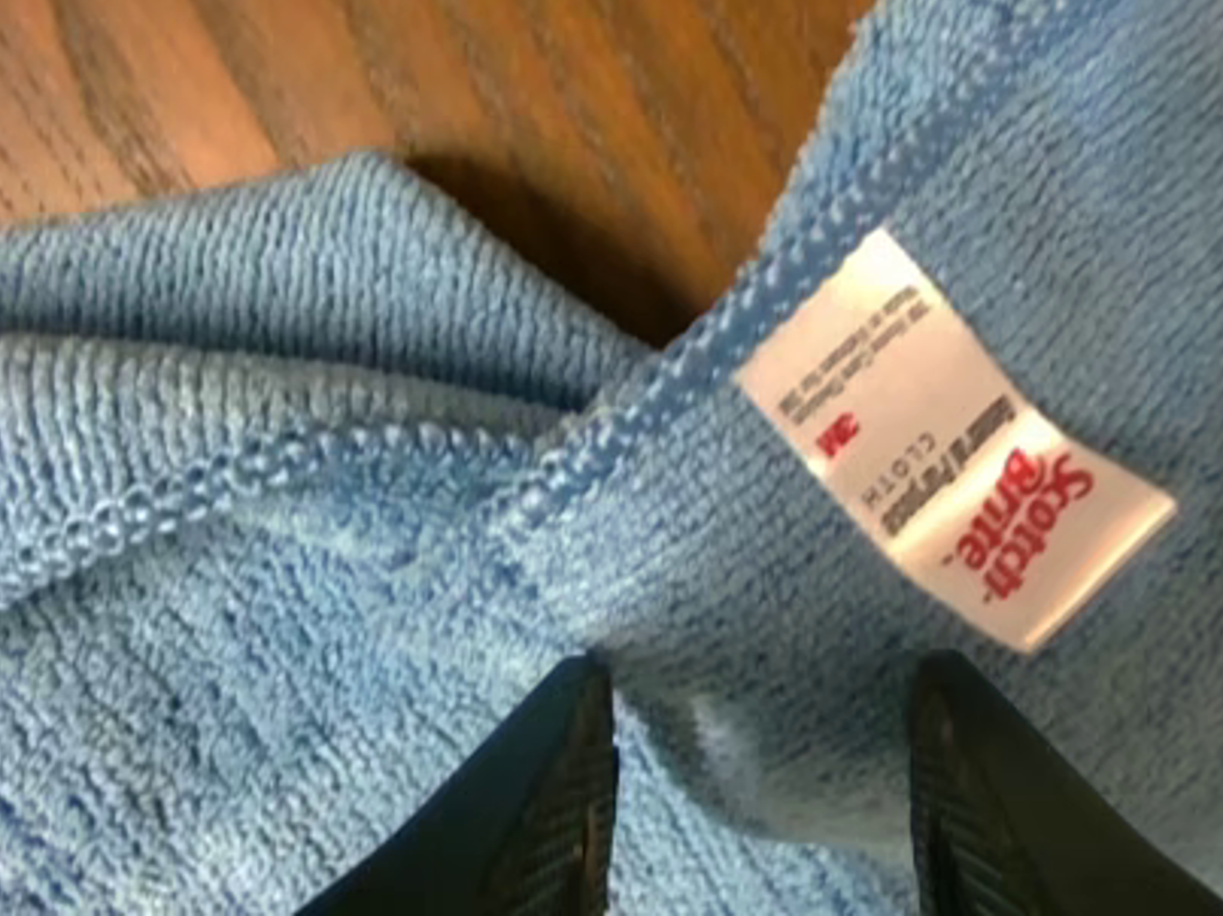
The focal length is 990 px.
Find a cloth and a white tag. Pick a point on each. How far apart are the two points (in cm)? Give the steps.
Cloth: pixel (250, 474), depth ≈ 11.6 cm
White tag: pixel (1006, 517), depth ≈ 10.6 cm
Difference in the image plane ≈ 8.7 cm
Depth difference = 11.6 - 10.6 = 1.0 cm
Distance = √(difference in the image plane² + depth difference²) = √(8.7² + 1.0²) = 8.8 cm
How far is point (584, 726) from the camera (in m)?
0.080
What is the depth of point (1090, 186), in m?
0.105
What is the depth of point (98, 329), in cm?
13.3
